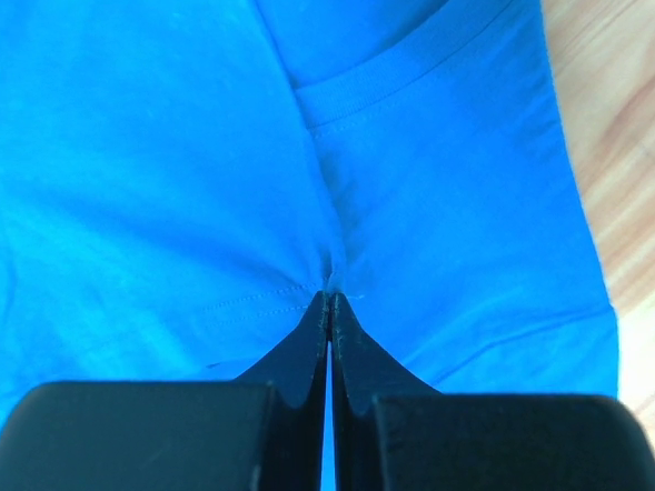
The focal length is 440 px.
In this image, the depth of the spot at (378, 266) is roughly 17.2 centimetres.
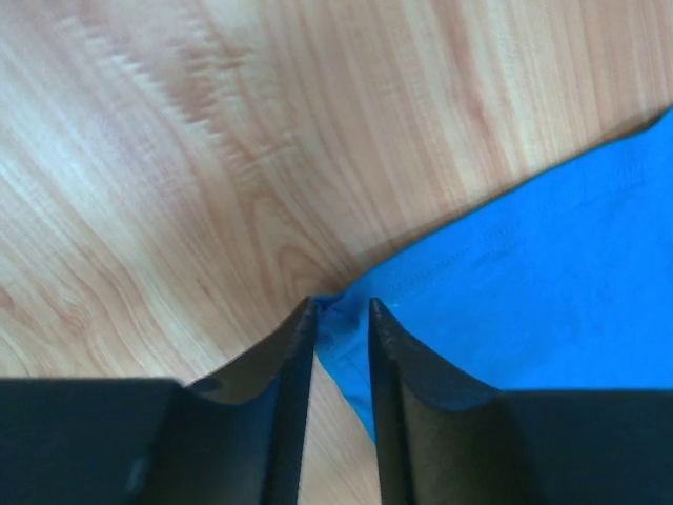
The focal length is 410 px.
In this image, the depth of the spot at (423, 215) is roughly 15.3 centimetres.
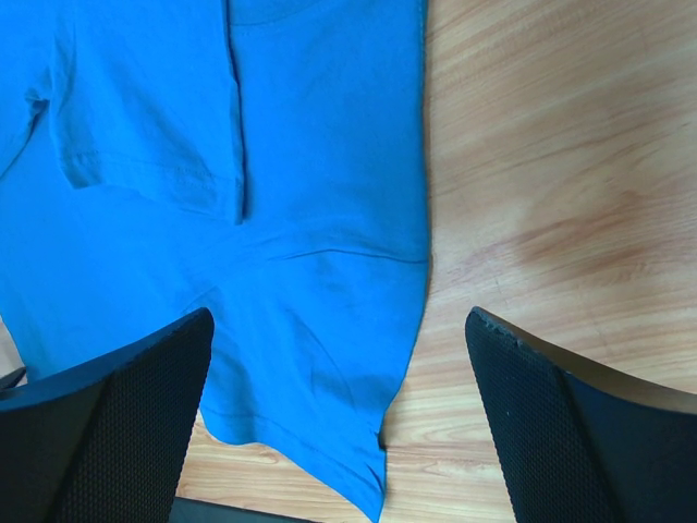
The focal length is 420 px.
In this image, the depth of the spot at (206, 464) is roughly 37.6 centimetres.
